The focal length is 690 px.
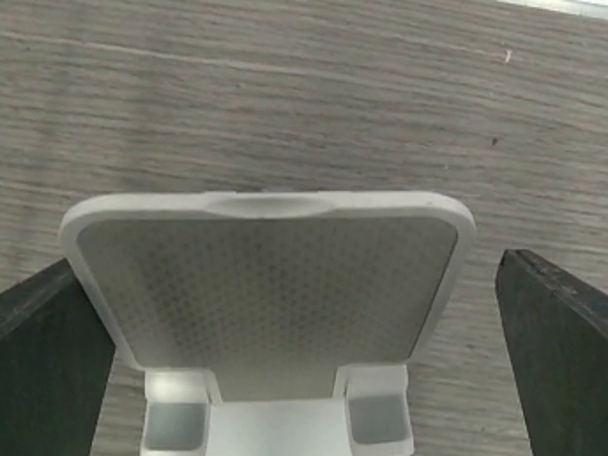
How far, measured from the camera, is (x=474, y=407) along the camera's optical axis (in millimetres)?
217

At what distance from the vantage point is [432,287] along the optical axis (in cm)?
12.2

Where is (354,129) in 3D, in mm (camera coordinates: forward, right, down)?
(231, 17, -33)

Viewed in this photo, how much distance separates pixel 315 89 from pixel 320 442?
11.3 centimetres

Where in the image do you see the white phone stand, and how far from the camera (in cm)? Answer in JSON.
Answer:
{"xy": [269, 345], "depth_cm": 14.4}

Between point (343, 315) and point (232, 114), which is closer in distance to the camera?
point (343, 315)

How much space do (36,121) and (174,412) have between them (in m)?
0.114

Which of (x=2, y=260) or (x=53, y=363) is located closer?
(x=53, y=363)

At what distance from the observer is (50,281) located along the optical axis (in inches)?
4.73

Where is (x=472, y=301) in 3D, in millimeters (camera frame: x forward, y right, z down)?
(222, 54, 23)

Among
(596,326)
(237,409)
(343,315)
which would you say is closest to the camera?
(596,326)

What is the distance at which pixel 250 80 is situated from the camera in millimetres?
233

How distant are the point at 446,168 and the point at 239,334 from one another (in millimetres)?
116

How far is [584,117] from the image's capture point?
233 millimetres

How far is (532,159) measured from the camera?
9.05 inches

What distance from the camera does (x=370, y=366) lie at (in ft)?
0.518

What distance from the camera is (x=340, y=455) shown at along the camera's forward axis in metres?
0.207

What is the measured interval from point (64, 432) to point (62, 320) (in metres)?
0.019
